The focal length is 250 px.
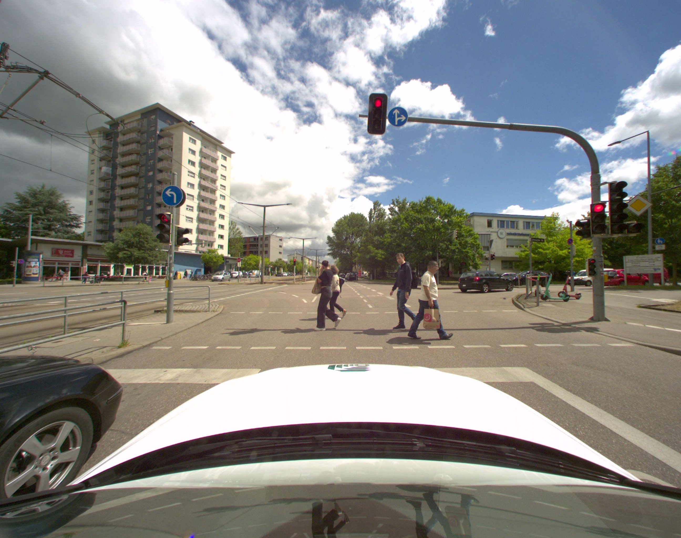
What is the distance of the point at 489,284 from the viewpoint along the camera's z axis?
16121 mm

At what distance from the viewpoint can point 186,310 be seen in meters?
9.35

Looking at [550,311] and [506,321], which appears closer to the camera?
[506,321]

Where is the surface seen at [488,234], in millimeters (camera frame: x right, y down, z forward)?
(21840, -4986, 38867)

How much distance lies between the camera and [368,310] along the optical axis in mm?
9544

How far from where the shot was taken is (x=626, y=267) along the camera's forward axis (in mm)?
16936

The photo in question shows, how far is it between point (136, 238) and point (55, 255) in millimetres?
12578

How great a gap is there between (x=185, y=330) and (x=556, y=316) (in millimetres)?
10306

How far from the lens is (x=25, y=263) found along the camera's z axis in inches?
1130

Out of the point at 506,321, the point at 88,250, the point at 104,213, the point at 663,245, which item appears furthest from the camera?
the point at 104,213

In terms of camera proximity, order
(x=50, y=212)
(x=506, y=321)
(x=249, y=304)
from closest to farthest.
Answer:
1. (x=506, y=321)
2. (x=249, y=304)
3. (x=50, y=212)

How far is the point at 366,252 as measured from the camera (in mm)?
48381

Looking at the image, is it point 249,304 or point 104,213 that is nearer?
point 249,304

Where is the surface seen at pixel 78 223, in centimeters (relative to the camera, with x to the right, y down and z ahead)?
(-6273, -1021, 5995)

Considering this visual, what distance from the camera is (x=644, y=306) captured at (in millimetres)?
10344

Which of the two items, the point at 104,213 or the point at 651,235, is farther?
the point at 104,213

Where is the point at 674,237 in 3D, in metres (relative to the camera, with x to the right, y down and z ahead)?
(21.56, -1.97, 16.70)

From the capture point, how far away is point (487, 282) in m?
16.3

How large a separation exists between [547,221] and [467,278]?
108 feet

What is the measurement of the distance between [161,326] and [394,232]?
4254 centimetres

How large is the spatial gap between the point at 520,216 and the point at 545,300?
1447 inches

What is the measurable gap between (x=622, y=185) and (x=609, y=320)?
11.4 feet

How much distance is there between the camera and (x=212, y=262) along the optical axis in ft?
154
